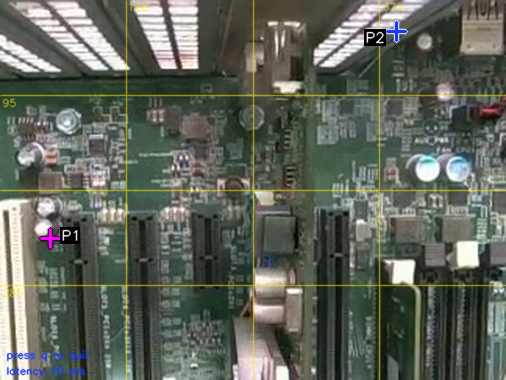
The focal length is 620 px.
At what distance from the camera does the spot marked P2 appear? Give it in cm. About 13.8 cm.
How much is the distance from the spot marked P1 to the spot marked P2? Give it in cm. About 12.1 cm.
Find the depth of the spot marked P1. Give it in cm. About 19.3 cm.
